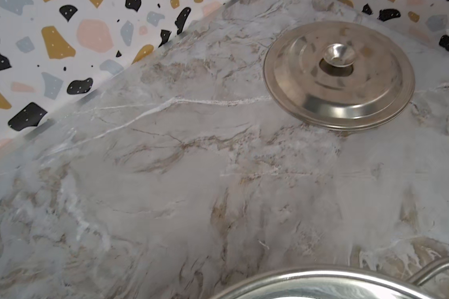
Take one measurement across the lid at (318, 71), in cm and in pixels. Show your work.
True size ≈ 26.1 cm
Edge pixels: (264, 64), (414, 86)
Apparent size = √((414 - 264)² + (86 - 64)²) = 152 px
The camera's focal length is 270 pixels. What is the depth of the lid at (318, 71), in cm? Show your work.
Depth = focal length · true size / apparent size = 270 · 26.1 / 152 = 46.4 cm
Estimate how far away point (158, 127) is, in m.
0.433
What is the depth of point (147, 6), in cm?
49.0
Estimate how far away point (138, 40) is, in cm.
51.2
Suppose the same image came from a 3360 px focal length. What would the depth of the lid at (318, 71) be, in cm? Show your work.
Depth = focal length · true size / apparent size = 3360 · 26.1 / 152 = 576.9 cm
